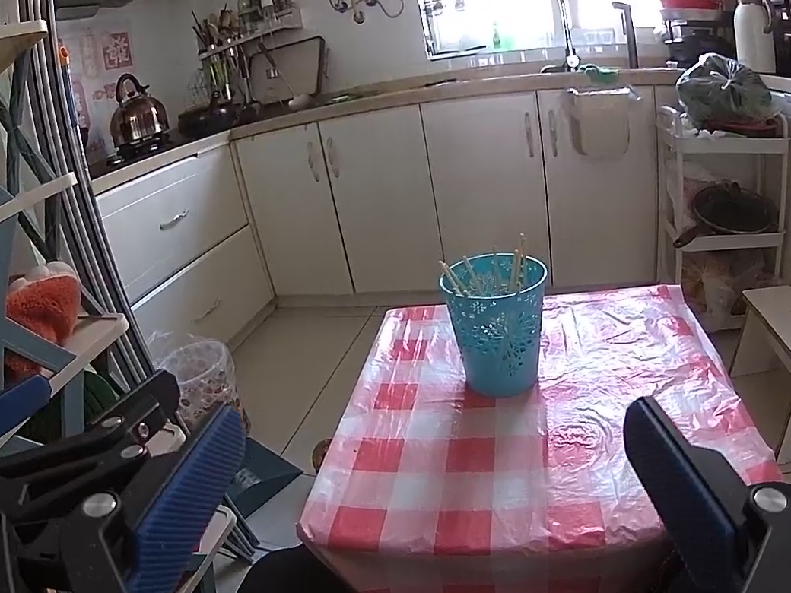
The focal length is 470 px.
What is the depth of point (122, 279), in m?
1.120
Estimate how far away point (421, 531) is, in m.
0.418
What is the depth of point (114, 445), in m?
0.115
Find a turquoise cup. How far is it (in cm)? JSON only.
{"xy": [494, 325], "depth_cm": 54.9}
